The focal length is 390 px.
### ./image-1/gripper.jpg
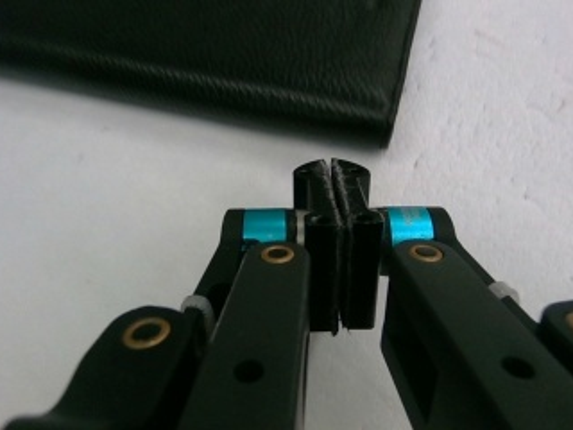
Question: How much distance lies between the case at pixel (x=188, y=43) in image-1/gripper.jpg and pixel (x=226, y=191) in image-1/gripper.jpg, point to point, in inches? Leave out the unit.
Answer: 2.2

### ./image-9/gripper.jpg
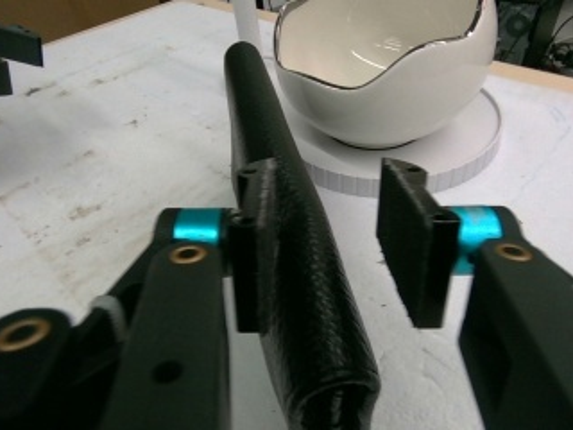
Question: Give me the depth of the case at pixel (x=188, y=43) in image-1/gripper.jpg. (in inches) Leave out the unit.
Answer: 5.7

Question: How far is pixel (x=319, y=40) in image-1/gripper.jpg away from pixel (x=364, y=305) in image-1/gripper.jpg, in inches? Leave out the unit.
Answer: 3.9

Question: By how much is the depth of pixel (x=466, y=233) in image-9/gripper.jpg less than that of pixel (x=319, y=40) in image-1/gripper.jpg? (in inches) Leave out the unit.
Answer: 2.2

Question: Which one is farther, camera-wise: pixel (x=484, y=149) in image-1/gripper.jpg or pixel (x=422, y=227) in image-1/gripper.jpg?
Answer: pixel (x=484, y=149) in image-1/gripper.jpg

